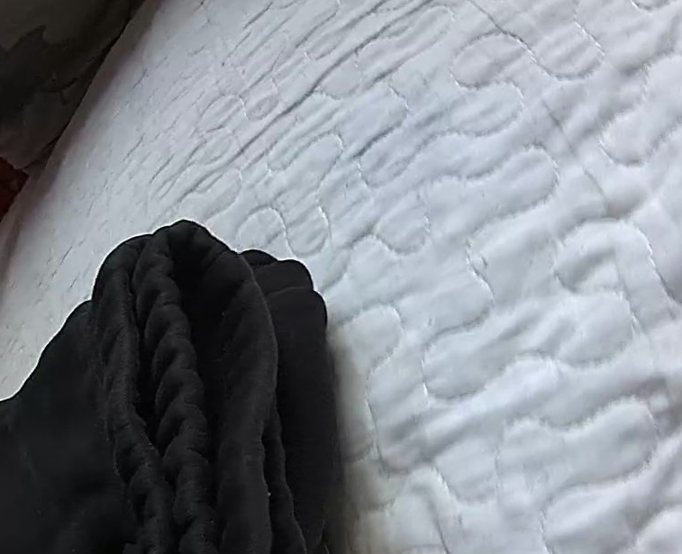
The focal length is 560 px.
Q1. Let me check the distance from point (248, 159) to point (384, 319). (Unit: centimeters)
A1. Approx. 9.4 centimeters

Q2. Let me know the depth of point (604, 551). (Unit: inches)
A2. Approx. 3.8 inches

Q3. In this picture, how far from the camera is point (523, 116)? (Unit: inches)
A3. Approx. 5.3 inches

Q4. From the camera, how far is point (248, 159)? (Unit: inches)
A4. Approx. 8.2 inches

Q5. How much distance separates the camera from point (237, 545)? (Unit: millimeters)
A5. Approx. 85 millimeters

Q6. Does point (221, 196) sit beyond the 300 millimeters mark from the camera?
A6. No

